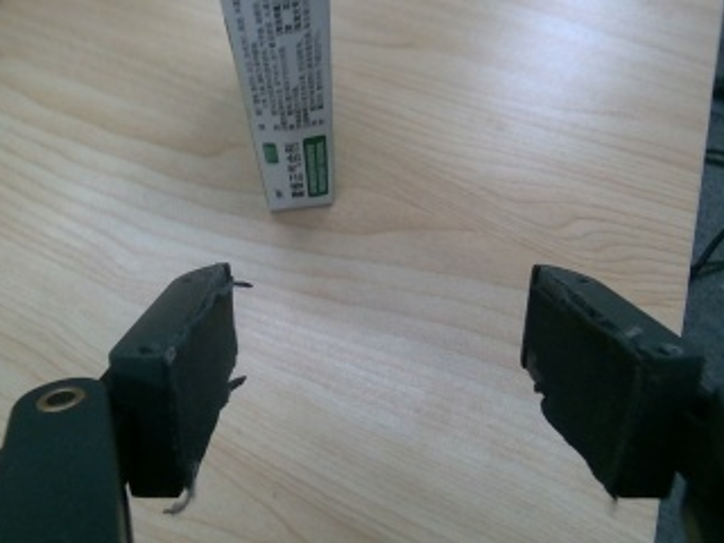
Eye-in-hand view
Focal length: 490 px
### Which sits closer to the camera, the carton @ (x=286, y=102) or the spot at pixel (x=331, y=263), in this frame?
The carton @ (x=286, y=102) sits closer.

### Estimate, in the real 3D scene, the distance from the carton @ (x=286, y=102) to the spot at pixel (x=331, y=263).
Somewhere around 67 millimeters.

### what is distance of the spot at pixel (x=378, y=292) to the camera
That's 193 millimeters.

